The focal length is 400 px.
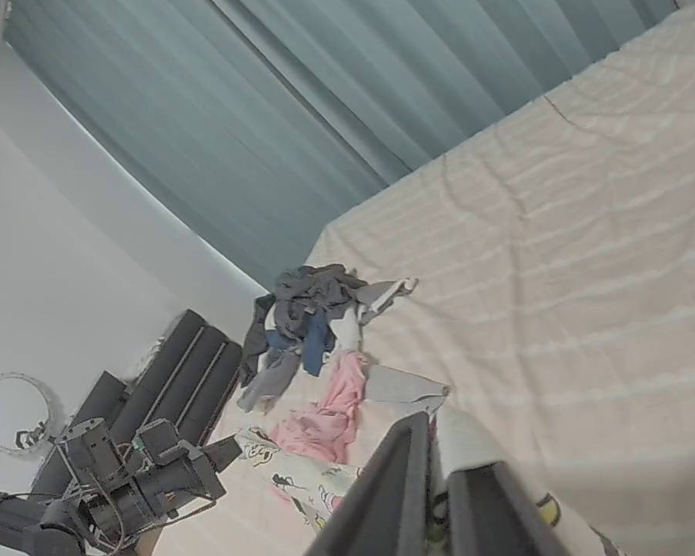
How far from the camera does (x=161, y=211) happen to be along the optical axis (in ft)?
8.92

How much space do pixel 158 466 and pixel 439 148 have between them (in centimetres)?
152.2

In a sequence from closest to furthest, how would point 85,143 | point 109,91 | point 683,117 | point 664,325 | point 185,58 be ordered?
1. point 664,325
2. point 683,117
3. point 185,58
4. point 109,91
5. point 85,143

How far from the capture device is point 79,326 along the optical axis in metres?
2.50

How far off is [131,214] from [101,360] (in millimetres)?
983

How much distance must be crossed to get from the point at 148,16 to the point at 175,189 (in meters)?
1.15

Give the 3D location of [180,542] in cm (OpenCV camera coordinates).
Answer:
(-45.6, 69.7, 95.4)

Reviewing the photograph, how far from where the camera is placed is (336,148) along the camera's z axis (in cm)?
178.8

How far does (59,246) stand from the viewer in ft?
8.23

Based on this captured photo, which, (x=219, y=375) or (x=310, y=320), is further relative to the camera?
(x=219, y=375)

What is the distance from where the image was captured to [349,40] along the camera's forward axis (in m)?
1.37

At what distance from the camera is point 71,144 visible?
7.896 ft

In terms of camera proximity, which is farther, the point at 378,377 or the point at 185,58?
the point at 185,58

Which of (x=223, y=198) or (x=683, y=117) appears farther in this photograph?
(x=223, y=198)

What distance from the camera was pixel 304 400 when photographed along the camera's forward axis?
0.96 meters

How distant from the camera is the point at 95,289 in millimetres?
2602

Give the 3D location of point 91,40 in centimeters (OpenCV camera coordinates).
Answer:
(-153.1, -126.2, 186.9)

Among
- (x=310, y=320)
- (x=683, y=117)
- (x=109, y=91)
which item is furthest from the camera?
(x=109, y=91)

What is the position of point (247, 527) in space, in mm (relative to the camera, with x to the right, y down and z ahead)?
(-222, 520, 786)

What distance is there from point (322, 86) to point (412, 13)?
524mm

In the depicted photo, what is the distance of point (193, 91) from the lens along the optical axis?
1861 mm

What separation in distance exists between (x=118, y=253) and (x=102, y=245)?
0.440 feet

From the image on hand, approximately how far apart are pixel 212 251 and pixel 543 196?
256.8cm
